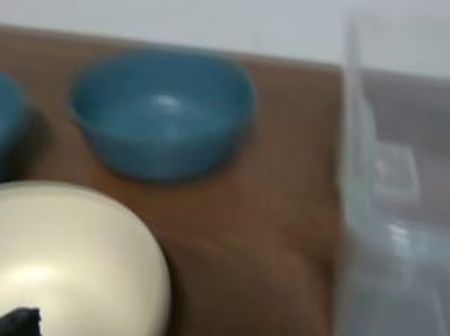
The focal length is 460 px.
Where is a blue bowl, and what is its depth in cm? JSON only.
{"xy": [161, 104], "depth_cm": 49.3}
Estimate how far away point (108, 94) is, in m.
0.461
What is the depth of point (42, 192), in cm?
29.8
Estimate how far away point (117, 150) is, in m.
0.367
